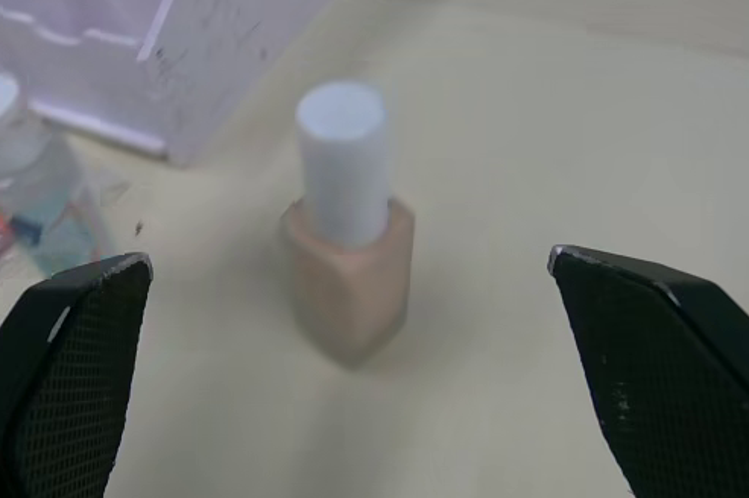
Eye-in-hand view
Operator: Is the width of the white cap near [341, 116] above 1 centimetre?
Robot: yes
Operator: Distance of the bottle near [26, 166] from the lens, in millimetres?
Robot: approximately 186 millimetres
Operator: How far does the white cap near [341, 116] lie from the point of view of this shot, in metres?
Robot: approximately 0.155 metres
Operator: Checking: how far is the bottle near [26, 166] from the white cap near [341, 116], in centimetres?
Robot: approximately 10.1 centimetres
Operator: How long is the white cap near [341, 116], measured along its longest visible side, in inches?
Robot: approximately 1.9 inches
